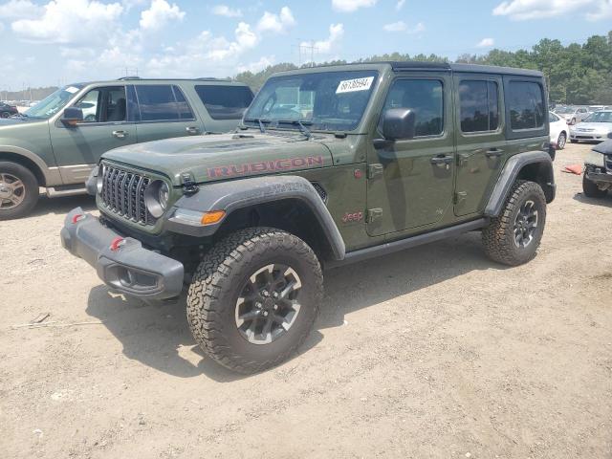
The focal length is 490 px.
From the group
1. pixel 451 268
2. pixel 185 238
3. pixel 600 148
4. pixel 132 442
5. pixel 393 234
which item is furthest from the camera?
pixel 600 148

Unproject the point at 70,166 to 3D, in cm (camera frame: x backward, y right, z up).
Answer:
(-723, -346, 92)

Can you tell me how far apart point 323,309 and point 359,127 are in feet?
5.08

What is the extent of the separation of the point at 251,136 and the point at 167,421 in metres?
2.22

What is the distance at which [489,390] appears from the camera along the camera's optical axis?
303 cm

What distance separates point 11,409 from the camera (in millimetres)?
2822

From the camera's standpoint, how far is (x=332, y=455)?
250cm

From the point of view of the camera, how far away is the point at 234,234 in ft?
10.2

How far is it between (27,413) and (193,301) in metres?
1.11

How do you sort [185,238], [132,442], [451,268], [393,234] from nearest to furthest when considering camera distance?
[132,442] → [185,238] → [393,234] → [451,268]

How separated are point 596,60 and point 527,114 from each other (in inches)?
2773

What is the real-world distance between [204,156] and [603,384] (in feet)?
9.48

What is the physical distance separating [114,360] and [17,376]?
0.58 meters

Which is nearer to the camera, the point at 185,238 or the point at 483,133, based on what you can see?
the point at 185,238

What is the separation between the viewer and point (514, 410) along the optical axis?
2840 mm

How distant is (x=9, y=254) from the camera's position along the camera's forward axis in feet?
17.9

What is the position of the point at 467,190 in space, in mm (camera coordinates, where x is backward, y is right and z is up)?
(-4484, 1465, 352)

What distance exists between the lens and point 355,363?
3.33m

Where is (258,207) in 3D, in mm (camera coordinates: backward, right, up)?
(-3379, -324, 147)

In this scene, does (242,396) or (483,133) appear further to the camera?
(483,133)

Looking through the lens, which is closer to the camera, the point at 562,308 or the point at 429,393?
the point at 429,393

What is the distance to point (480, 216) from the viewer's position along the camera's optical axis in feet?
15.8

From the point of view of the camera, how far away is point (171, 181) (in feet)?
9.51
